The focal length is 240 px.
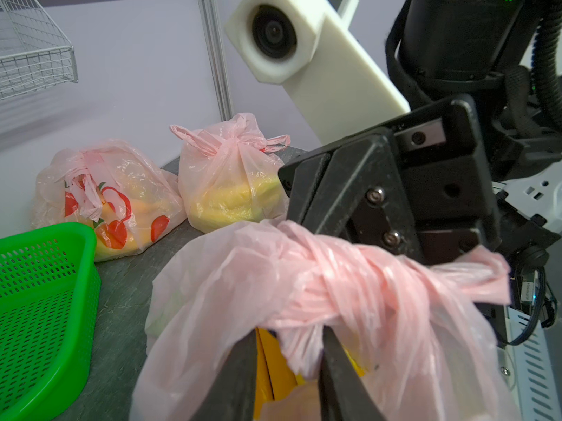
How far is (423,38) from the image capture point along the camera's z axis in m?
0.118

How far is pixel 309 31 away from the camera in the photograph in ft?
0.267

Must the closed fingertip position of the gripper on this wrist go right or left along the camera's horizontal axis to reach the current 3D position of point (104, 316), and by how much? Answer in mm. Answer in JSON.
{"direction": "left", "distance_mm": 275}

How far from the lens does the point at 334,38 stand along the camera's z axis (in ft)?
0.301

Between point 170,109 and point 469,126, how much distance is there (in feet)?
2.495

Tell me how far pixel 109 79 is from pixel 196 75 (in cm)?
26.0

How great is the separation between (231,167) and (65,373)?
1.069 ft

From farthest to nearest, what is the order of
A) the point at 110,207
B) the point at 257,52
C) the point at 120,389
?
the point at 110,207, the point at 120,389, the point at 257,52

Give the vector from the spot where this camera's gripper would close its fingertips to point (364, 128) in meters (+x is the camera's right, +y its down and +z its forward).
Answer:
(0.040, -0.087, 0.019)

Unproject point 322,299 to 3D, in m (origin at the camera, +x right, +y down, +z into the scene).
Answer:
(0.013, 0.026, 0.075)

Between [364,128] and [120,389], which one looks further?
[120,389]

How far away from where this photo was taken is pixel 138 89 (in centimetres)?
59.8

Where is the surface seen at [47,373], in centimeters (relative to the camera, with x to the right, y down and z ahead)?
(-23.1, 15.1, 23.5)

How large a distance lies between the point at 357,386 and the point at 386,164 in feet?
0.240

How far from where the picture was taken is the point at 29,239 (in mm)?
359

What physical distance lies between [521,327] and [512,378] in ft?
0.263

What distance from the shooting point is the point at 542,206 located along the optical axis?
0.842 feet

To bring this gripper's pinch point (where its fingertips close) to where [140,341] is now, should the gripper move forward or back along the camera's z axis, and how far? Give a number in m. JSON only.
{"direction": "forward", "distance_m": 0.247}

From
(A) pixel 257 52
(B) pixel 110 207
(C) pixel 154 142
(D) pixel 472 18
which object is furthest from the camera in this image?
(C) pixel 154 142

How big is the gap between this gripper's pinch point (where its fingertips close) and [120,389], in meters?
0.334

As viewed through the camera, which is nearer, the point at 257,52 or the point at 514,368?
the point at 257,52

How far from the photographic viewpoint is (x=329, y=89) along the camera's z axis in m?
0.108

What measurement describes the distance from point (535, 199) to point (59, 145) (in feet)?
2.610

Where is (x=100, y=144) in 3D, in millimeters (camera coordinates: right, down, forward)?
(-336, -115, 440)

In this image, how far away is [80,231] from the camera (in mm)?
368

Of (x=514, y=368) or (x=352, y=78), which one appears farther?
(x=514, y=368)

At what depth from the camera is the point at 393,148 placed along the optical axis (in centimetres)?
9.9
